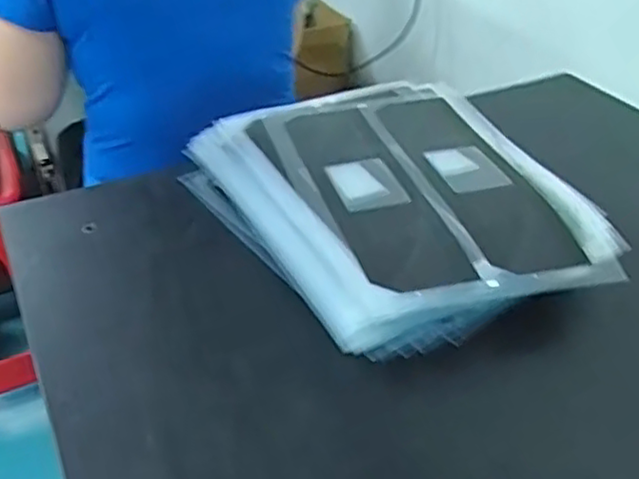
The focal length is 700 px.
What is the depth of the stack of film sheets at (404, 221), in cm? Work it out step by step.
Edges: (219, 221), (611, 221)
Real span ≈ 33.3 cm
Apparent span = 611 − 219 = 392 px
Distance from the camera = focal length × real span / apparent span = 700 × 33.3 / 392 = 59.5 cm
